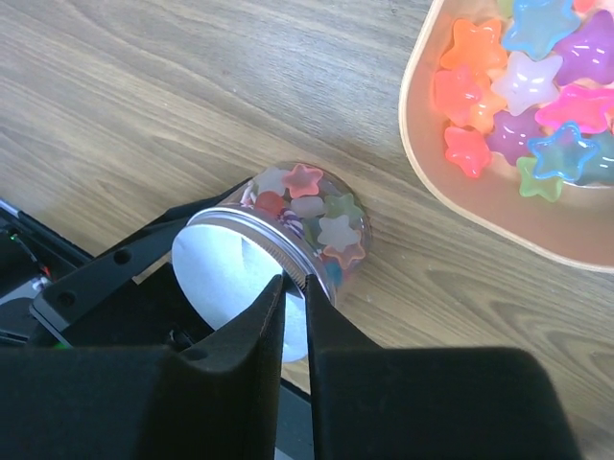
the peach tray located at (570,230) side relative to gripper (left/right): right
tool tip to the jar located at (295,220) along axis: 3 centimetres
